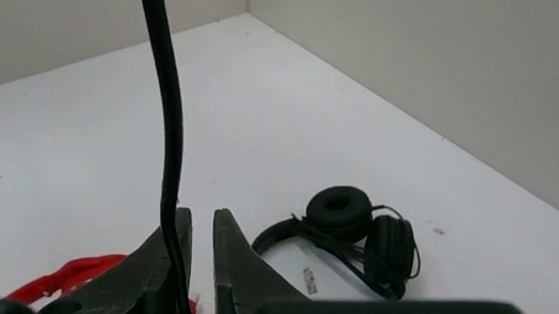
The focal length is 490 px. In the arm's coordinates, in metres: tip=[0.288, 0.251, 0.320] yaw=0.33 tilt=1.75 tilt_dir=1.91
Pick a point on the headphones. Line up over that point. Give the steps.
Headphones: pixel (339, 219)
Going straight down, the gripper lands: below the image
Offset right in the image ≈ 0.125 m
Offset up in the image ≈ 0.235 m
Image right, in the arm's axes = (cos(yaw), sin(yaw)) = (cos(0.33), sin(0.33)) = (0.946, 0.324)
Image up, in the arm's axes = (-sin(yaw), cos(yaw)) = (-0.324, 0.946)
Move = offset right × image right + offset up × image up = 0.125 × (0.946, 0.324) + 0.235 × (-0.324, 0.946) = (0.042, 0.263) m
Target = tip + move = (0.288, 0.251) + (0.042, 0.263) = (0.330, 0.514) m
Distance to move = √(0.042² + 0.263²) = 0.266 m
Already lined up (within 0.02 m)? 0.266 ≥ 0.02, so no
